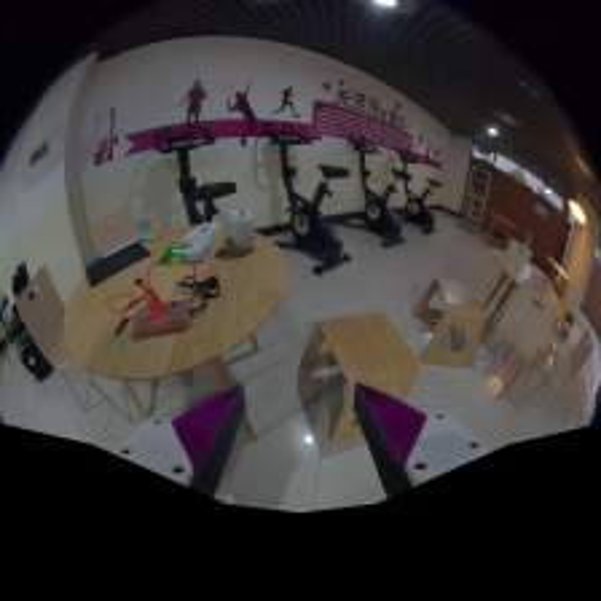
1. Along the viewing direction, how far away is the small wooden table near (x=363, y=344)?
That's 98.1 centimeters.
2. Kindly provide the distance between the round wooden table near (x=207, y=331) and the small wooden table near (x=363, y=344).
Somewhere around 67.9 centimeters.
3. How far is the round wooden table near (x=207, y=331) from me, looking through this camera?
Looks like 53.3 centimeters.
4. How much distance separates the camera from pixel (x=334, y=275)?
227.5 centimeters.
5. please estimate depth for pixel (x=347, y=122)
It's about 258.8 centimeters away.
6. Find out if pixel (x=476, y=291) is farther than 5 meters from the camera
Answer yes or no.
no
